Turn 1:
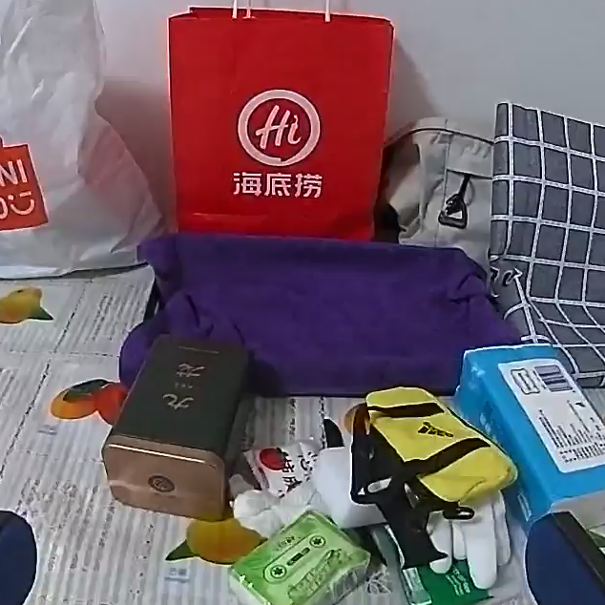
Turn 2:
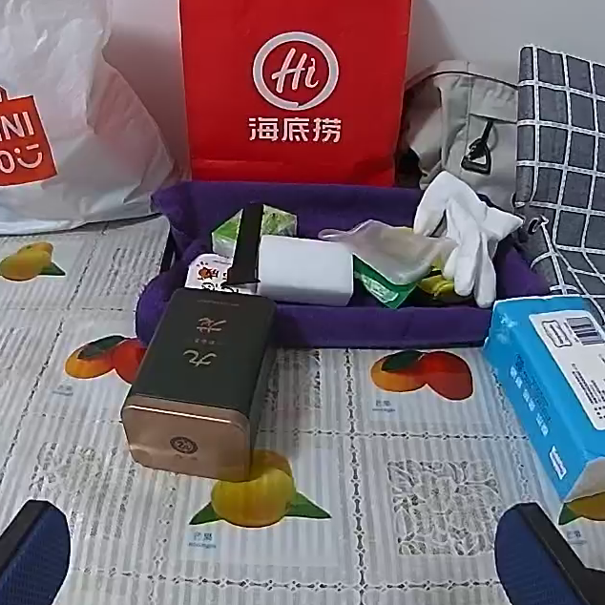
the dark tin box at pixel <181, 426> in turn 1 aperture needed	81mm.
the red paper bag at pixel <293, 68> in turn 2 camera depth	539mm.
